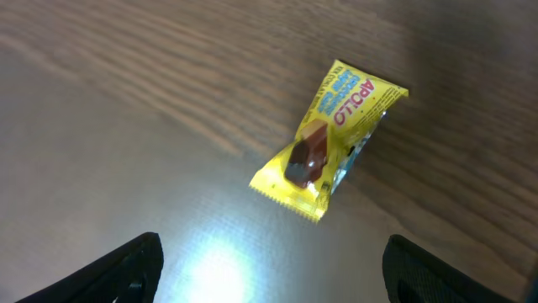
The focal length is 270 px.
Does the end effector have to travel left to line up with the packet near x=298, y=179?
A: Yes
B: No

B

From the fingertips, how far forward (along the gripper axis) is the packet near x=298, y=179?
A: 50 millimetres
B: 85 millimetres
C: 29 millimetres
D: 17 millimetres

B

